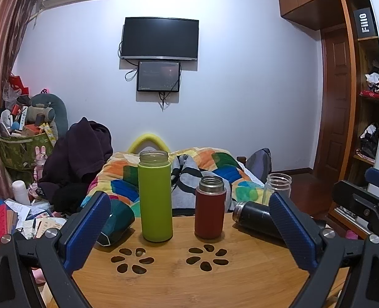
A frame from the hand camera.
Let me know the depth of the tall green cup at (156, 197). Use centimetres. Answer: 33.8 cm
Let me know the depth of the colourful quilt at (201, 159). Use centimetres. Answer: 111.6 cm
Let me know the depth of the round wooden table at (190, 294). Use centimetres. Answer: 22.8 cm
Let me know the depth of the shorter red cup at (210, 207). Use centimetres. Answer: 35.8 cm
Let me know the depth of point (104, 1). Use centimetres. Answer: 136.7 cm
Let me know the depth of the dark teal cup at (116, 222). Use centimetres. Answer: 33.3 cm
